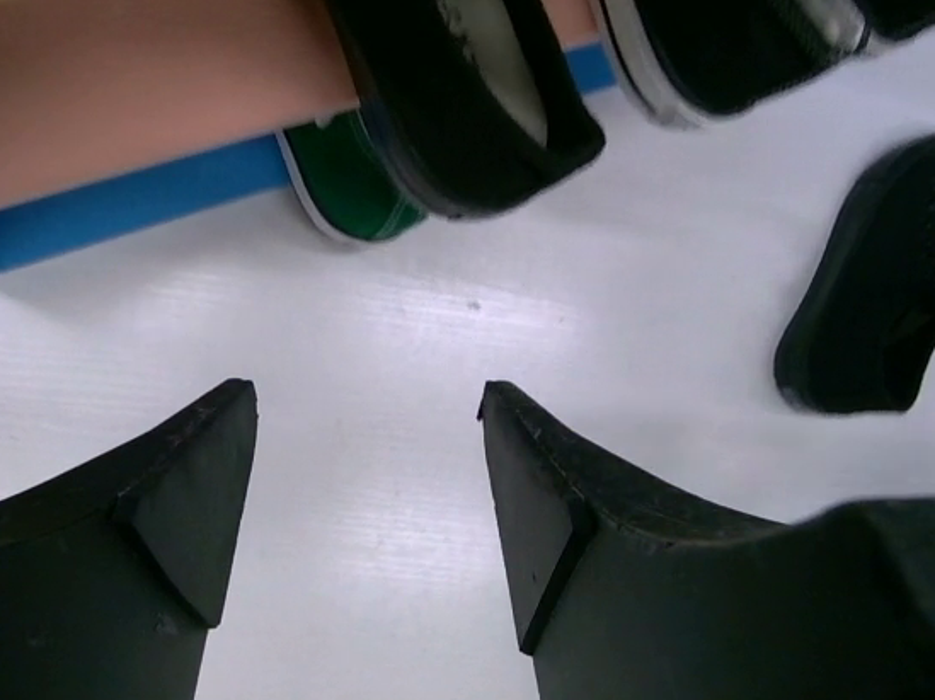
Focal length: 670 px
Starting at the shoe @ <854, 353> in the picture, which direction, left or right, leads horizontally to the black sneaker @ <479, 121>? left
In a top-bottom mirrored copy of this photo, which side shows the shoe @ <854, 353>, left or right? right
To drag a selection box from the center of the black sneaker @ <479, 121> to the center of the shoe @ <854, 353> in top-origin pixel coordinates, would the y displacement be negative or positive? positive
